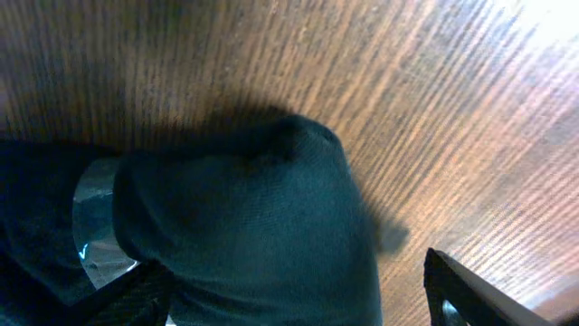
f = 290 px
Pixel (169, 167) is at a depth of 8.4 centimeters.
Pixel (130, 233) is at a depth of 8.1 centimeters.
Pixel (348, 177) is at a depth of 8.6 centimeters.
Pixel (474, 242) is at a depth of 10.4 centimeters.
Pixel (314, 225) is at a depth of 8.3 centimeters.
